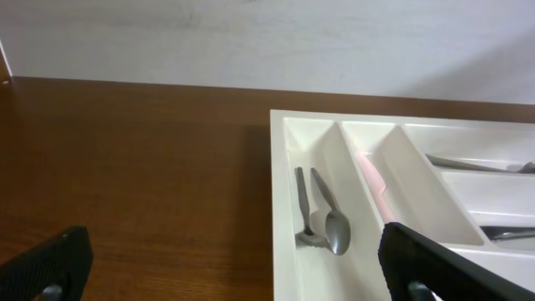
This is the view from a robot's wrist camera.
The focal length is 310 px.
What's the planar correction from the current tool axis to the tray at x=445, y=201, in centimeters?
To line the gripper up with the tray at x=445, y=201 in its own frame, it should move 20.6 cm to the right and 12.2 cm down.
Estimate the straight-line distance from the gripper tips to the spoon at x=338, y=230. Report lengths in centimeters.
The fingertips are 23.7 cm from the spoon at x=338, y=230.
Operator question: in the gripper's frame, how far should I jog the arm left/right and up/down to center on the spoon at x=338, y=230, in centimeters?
Aligning the claw with the spoon at x=338, y=230 in the gripper's frame takes 9.9 cm to the right and 14.7 cm down.
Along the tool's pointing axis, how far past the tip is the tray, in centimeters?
17.0 cm from the fingertips.
